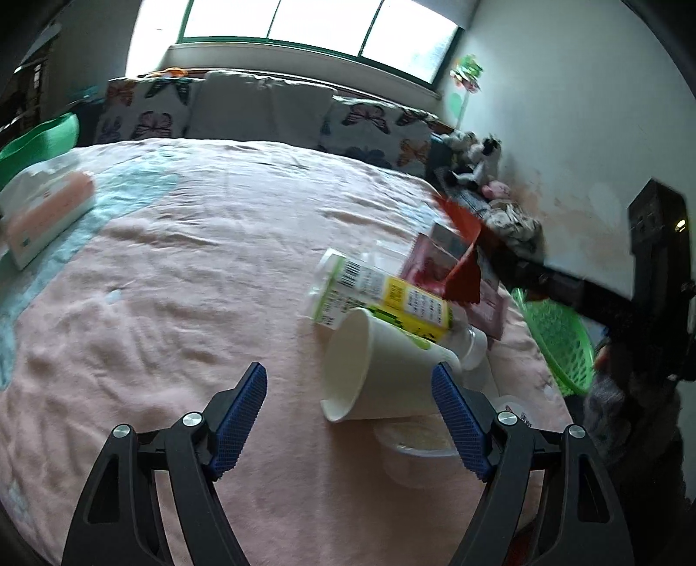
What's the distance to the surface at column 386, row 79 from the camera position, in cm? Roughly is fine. 144 cm
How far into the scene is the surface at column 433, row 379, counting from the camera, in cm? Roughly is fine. 11 cm
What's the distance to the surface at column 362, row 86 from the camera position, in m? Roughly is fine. 1.46 m
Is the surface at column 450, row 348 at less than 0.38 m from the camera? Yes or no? yes
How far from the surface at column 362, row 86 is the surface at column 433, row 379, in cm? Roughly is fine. 202 cm
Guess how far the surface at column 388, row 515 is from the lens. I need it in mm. 134 mm
